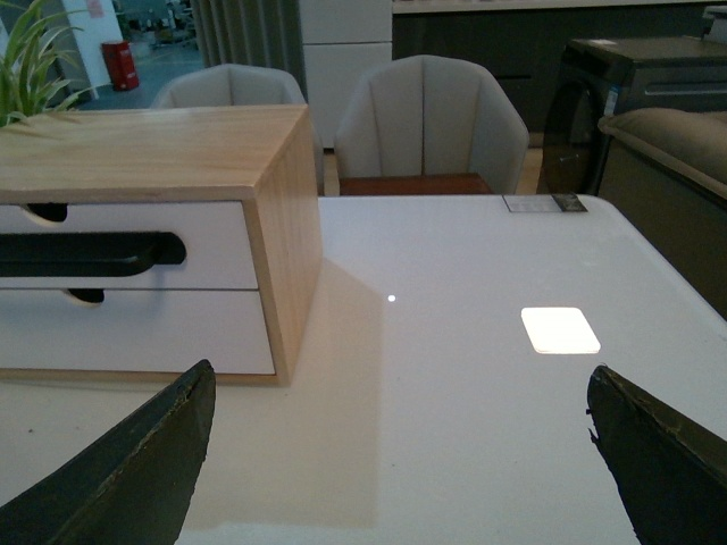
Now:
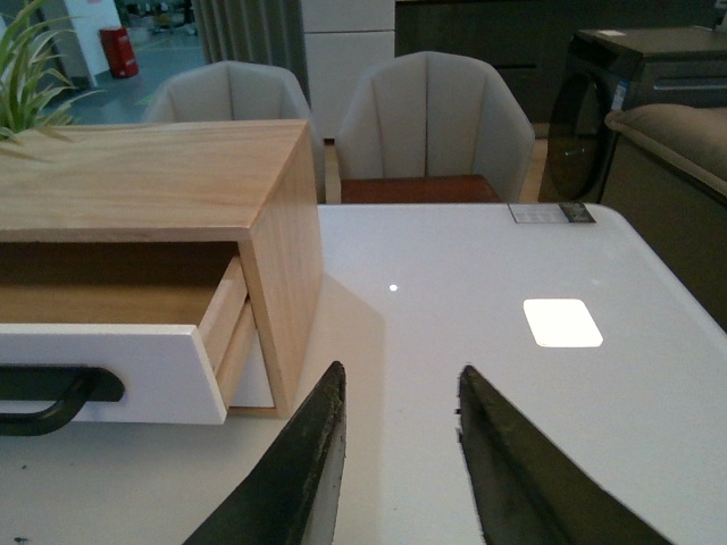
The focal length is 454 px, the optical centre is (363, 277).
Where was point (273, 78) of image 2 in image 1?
[273, 80]
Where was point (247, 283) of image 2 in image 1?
[250, 241]
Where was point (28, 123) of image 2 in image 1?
[38, 110]
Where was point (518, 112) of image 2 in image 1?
[512, 113]
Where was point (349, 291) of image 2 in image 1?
[347, 274]
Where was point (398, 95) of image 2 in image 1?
[395, 97]
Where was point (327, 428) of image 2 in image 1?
on the gripper
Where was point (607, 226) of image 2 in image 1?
[599, 215]
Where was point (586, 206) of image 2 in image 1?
[579, 197]
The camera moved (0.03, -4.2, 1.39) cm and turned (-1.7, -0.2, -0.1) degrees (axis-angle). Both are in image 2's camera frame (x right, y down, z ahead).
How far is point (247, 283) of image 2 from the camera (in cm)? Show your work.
In image 1: (250, 241)
Lens distortion: small
Without the rotation = (250, 241) rotated by (1.7, 0.2, 0.1) degrees = (251, 227)
Parallax in y = 227 - 283 = -56 px
Pixels from centre = 227 - 277 = -50 px
Depth = (focal length × move down - pixels from centre × move ahead) / parallax = (454 × (-4.2) - (-50) × 1.39) / (-56) = (-1906.8 - (-69.5)) / (-56) = -1837.3 / (-56) = 32.8 cm
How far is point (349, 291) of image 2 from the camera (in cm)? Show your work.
In image 1: (347, 274)
Lens distortion: small
Without the rotation = (347, 274) rotated by (1.7, 0.2, 0.1) degrees = (349, 260)
Parallax in y = 260 - 291 = -31 px
Pixels from centre = 260 - 277 = -17 px
Depth = (focal length × move down - pixels from centre × move ahead) / parallax = (454 × (-4.2) - (-17) × 1.39) / (-31) = (-1906.8 - (-23.63)) / (-31) = -1883.17 / (-31) = 60.7 cm
